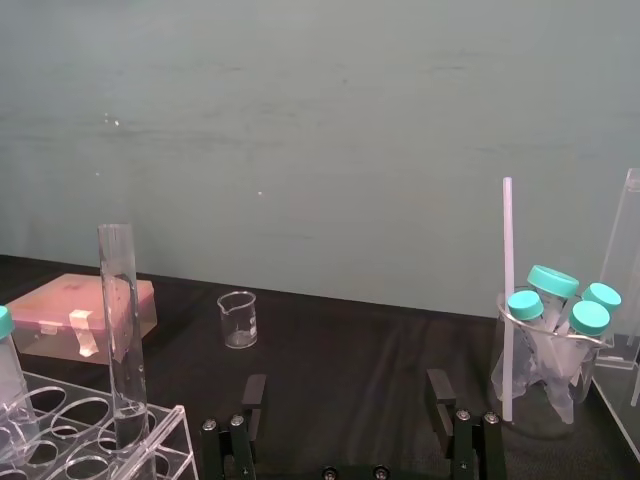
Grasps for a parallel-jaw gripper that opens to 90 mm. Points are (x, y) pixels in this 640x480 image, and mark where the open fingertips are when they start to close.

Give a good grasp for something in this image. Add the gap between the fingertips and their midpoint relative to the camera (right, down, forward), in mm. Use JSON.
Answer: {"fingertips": [[208, 333], [269, 330]], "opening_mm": 63, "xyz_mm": [-89, 89, 410]}

